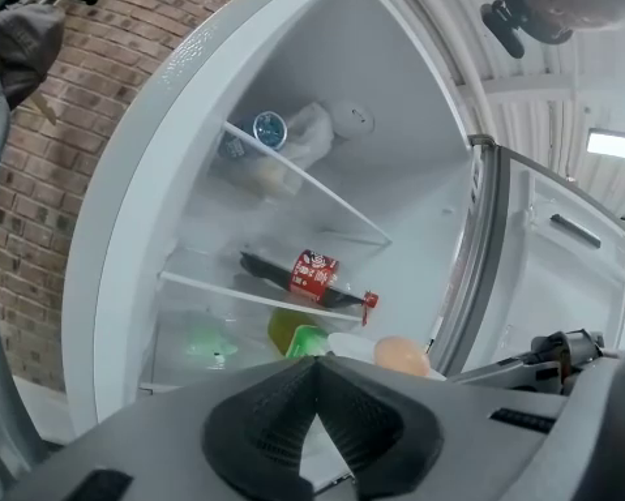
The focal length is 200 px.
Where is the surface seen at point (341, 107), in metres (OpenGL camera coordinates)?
(0.058, 0.299, -0.361)

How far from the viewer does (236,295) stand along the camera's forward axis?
26.1cm

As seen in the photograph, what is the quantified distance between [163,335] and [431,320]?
1.720 ft

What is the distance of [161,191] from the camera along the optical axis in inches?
3.36

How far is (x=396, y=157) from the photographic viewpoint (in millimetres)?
449

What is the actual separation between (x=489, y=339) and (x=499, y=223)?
0.209 meters

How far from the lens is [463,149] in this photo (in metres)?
0.331

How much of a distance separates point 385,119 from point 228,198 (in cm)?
41.1

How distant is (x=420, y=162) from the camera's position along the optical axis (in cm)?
42.3

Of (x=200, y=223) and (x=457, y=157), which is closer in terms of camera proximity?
(x=457, y=157)

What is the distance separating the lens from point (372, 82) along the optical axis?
0.929 ft

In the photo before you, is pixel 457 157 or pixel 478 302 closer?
pixel 478 302

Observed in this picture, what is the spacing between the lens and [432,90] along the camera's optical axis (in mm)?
250

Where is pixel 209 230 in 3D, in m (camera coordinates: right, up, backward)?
(-0.261, 0.053, -0.470)

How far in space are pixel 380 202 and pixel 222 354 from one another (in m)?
0.523

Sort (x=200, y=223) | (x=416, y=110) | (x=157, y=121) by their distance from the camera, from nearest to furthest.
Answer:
(x=157, y=121), (x=416, y=110), (x=200, y=223)

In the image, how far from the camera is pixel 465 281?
0.983 feet

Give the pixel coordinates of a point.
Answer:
[317, 368]

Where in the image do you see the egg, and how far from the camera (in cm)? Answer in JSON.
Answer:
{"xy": [398, 354], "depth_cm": 15.9}
